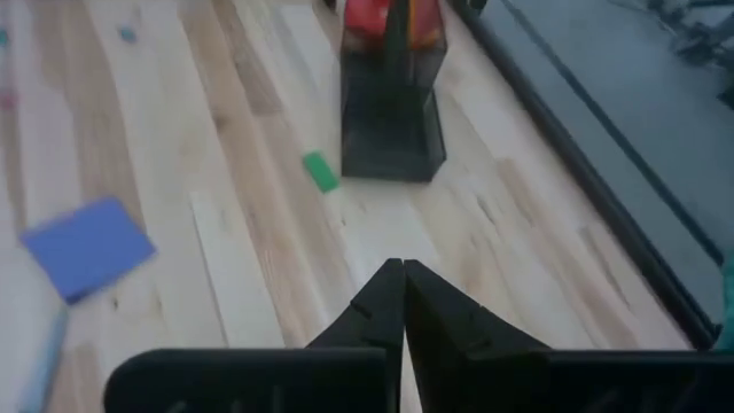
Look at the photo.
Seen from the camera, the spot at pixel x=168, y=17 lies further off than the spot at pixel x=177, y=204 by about 11 cm.
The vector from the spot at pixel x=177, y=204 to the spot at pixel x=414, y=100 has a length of 29 cm.
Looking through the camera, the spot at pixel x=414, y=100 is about 45 cm away.
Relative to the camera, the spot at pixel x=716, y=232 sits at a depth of 164 cm.
